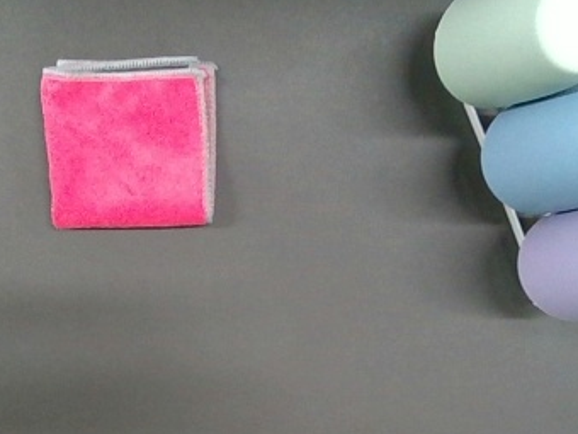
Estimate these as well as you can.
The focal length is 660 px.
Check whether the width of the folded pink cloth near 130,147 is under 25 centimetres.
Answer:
Yes.
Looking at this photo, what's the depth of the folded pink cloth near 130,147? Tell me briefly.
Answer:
Close to 48.3 centimetres.
